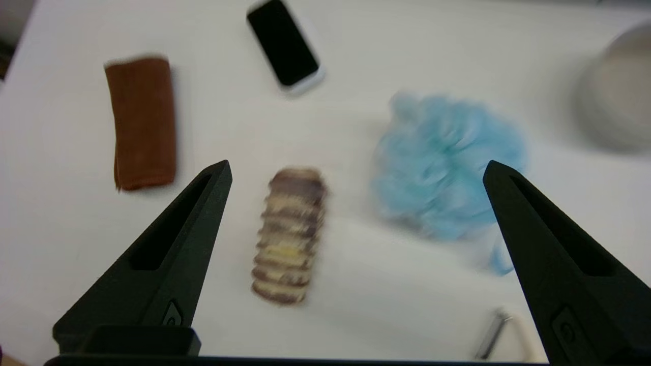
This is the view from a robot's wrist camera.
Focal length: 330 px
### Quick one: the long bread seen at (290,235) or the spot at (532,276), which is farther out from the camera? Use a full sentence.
Of the spot at (532,276) and the long bread seen at (290,235), the more remote from the camera is the long bread seen at (290,235).

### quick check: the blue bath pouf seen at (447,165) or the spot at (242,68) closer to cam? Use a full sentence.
In the depth comparison of the blue bath pouf seen at (447,165) and the spot at (242,68), the closer one is the blue bath pouf seen at (447,165).

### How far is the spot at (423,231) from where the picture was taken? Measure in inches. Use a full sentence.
The distance between the lens and the spot at (423,231) is 15.1 inches.

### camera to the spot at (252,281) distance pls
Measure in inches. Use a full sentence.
Along the camera's viewing axis, the spot at (252,281) is 16.2 inches out.

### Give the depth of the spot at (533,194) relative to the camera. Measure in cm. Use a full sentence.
The spot at (533,194) lies at roughly 10.4 centimetres from the camera.

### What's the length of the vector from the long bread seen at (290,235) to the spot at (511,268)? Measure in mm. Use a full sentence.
From the long bread seen at (290,235) to the spot at (511,268) it is 242 millimetres.

